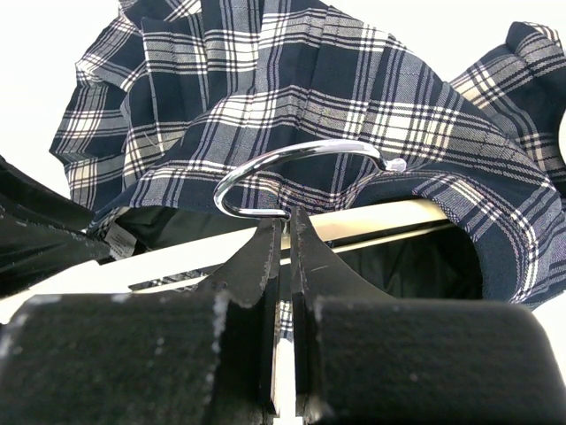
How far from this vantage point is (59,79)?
476mm

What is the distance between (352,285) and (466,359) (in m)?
0.047

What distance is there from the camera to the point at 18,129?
1.565 feet

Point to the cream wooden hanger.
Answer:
[398,214]

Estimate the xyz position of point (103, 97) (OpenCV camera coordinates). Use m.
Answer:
(-0.215, -0.130, 0.440)

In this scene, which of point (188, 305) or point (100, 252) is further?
point (100, 252)

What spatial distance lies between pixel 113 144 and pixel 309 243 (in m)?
0.386

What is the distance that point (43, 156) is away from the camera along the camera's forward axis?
1.495ft

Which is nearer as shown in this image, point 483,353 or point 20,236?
point 483,353

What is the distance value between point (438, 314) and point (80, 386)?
0.037m

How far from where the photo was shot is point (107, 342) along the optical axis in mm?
38

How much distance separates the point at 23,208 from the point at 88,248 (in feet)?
0.164

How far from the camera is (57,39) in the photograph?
48.7 cm

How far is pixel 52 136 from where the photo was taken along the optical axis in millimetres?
458

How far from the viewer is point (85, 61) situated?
44.1cm

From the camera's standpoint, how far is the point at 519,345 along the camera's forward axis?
0.116 ft

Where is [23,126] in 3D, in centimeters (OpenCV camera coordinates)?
(-33.6, -10.2, 47.6)

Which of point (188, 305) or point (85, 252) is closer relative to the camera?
point (188, 305)
